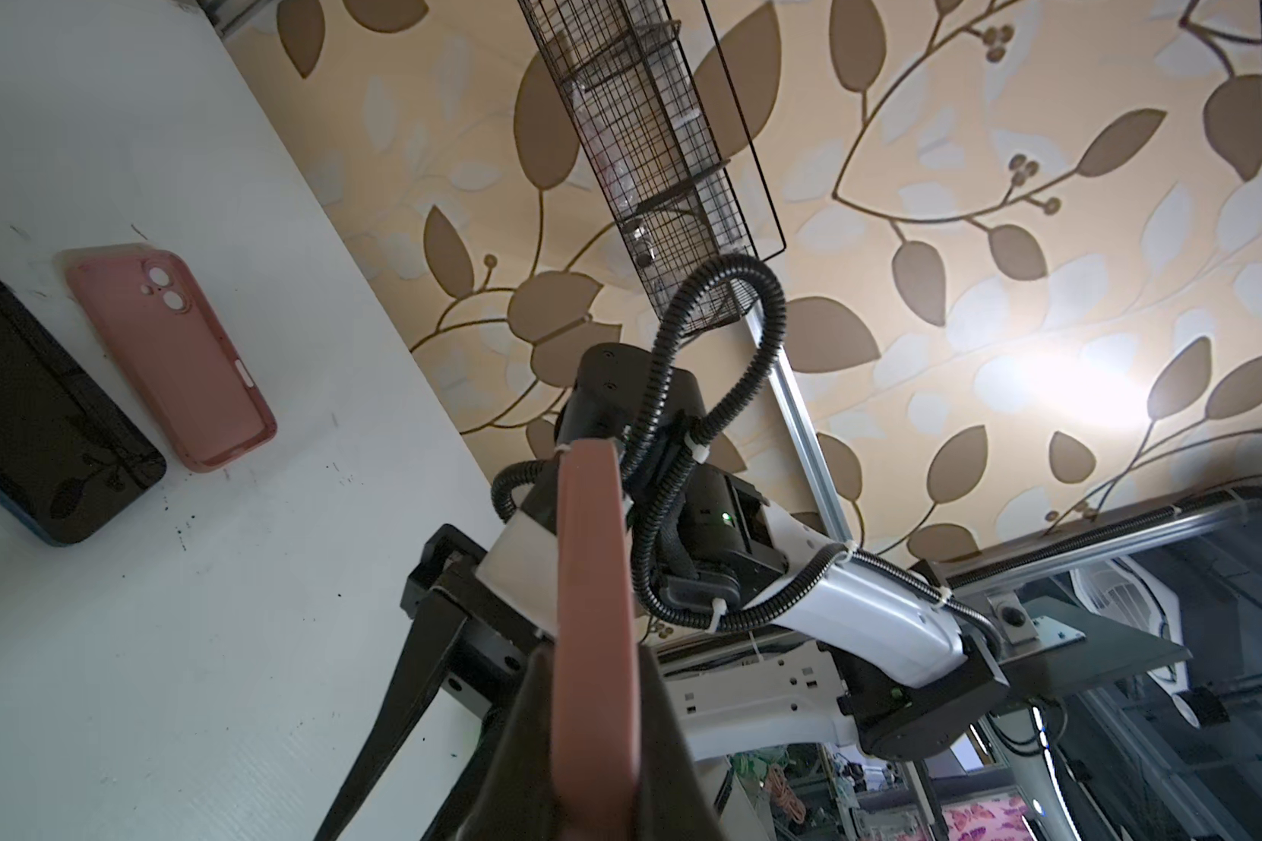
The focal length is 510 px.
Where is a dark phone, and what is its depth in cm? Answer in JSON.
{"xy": [77, 437], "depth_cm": 29.0}
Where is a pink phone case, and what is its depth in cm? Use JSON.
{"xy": [137, 292], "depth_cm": 35.4}
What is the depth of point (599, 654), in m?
0.066
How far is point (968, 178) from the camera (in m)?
0.563
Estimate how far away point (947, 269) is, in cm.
59.7
